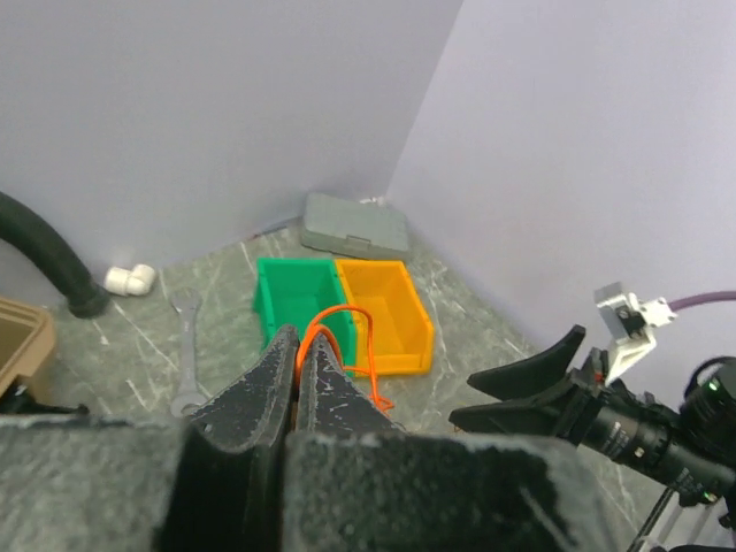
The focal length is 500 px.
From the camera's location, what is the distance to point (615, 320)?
1.338ft

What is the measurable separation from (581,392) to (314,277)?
0.465 metres

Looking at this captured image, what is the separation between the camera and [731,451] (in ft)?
1.223

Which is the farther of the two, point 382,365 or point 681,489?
point 382,365

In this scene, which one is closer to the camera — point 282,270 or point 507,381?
point 507,381

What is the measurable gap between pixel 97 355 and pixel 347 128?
1.751 ft

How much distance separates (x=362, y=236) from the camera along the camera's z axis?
2.905ft

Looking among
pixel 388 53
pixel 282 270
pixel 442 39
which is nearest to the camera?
pixel 282 270

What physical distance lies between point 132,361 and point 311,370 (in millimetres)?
608

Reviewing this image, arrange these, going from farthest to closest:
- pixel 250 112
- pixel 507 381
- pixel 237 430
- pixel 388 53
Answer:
pixel 388 53 > pixel 250 112 > pixel 507 381 > pixel 237 430

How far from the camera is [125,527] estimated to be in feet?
0.094

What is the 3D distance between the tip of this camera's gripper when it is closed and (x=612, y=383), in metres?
0.361

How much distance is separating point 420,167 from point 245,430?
953mm

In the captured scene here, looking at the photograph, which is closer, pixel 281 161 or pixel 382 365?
pixel 382 365

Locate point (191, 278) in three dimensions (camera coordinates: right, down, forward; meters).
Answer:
(-0.277, 0.004, 0.757)

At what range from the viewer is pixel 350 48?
73.4 cm

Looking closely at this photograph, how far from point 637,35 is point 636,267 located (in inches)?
12.56

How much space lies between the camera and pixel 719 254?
0.690 metres

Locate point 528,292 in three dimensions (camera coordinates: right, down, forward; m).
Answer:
(0.284, 0.030, 0.912)

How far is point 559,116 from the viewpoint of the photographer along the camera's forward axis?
30.56 inches

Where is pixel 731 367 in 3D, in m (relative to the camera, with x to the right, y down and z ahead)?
(0.262, 0.066, 0.379)

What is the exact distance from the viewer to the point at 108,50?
1.653 feet

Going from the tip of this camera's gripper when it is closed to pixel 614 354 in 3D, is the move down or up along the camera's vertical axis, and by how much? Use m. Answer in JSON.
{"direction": "down", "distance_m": 0.045}

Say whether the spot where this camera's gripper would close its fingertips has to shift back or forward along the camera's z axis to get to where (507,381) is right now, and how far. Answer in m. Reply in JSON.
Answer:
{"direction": "forward", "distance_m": 0.359}

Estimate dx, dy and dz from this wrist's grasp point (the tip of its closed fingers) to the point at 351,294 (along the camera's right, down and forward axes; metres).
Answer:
(-0.008, 0.010, 0.603)

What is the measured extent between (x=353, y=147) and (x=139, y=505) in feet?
2.970

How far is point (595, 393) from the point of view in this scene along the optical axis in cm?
38.4
